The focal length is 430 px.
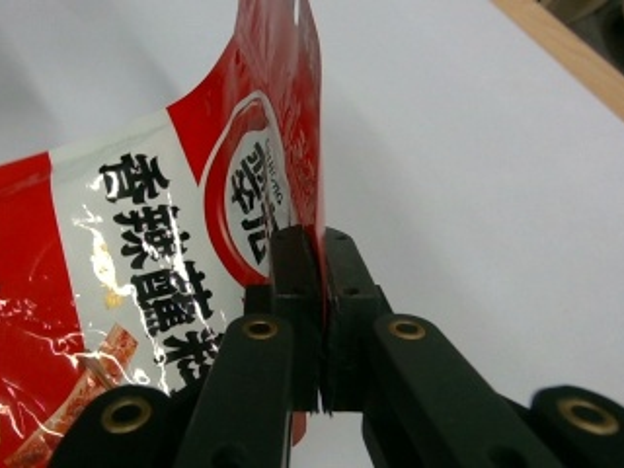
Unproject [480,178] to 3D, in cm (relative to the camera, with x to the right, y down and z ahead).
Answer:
(9.9, -3.3, 26.2)

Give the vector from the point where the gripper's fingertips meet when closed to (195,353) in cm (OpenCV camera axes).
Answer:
(-4.4, 4.1, 5.2)

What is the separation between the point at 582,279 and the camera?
247 mm

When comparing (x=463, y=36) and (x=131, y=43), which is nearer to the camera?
(x=131, y=43)

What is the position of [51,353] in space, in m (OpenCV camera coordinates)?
(-0.097, 0.045, 0.148)

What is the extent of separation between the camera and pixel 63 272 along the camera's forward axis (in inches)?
6.30

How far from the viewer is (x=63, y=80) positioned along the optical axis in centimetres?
21.7

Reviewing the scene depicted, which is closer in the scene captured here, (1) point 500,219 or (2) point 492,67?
(1) point 500,219

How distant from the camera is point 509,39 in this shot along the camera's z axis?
1.103 feet

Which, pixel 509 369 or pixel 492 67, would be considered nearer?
pixel 509 369

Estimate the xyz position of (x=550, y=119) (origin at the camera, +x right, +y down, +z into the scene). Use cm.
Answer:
(16.1, -7.8, 30.4)

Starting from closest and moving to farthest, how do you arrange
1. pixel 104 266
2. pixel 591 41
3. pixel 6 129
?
pixel 104 266 → pixel 6 129 → pixel 591 41

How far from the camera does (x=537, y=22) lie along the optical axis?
15.42 inches

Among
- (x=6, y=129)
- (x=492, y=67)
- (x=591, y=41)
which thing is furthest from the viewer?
(x=591, y=41)

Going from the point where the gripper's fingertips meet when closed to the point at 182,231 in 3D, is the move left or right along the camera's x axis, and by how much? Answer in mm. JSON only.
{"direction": "left", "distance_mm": 54}

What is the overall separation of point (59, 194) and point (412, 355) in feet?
0.556

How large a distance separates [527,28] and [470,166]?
0.658 feet

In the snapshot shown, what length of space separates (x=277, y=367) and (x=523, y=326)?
0.643 feet

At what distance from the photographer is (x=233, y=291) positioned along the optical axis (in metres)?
0.176

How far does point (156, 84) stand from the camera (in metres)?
0.232

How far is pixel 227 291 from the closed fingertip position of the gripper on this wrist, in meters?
0.073

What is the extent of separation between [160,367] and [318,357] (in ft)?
0.336

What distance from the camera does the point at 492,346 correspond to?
21.3 cm

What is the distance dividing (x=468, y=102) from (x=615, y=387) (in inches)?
7.15

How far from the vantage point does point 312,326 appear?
0.082 metres

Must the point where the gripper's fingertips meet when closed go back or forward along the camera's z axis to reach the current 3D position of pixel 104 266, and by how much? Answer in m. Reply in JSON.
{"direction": "forward", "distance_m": 0.054}
